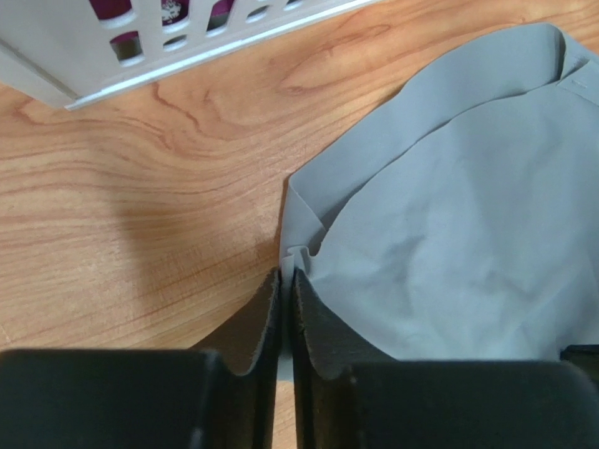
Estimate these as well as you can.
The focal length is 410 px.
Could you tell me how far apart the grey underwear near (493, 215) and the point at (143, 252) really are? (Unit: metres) 0.143 m
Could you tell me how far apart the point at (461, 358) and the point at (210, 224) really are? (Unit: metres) 0.125 m
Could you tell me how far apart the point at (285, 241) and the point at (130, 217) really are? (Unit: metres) 0.055 m
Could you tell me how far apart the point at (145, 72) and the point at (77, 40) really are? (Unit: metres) 0.040 m
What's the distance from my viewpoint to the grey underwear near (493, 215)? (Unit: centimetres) 17.6 cm
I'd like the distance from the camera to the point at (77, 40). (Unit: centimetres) 8.5 cm
